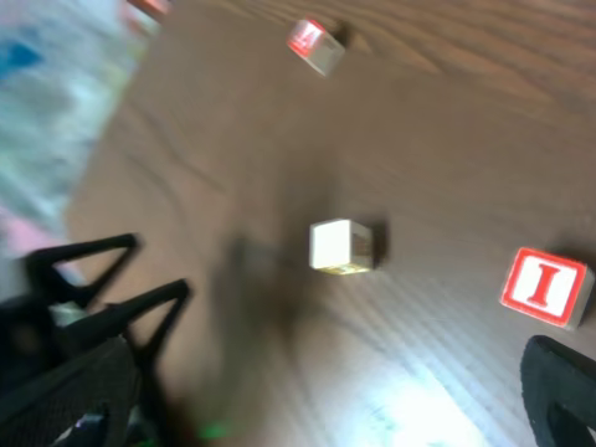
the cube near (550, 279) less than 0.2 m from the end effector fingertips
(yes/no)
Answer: Yes
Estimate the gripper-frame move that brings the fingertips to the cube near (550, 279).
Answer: 0.106 m to the right, then 0.030 m down, then 0.086 m forward
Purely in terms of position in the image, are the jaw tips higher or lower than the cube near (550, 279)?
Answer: Lower
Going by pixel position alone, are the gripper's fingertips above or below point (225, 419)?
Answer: Above
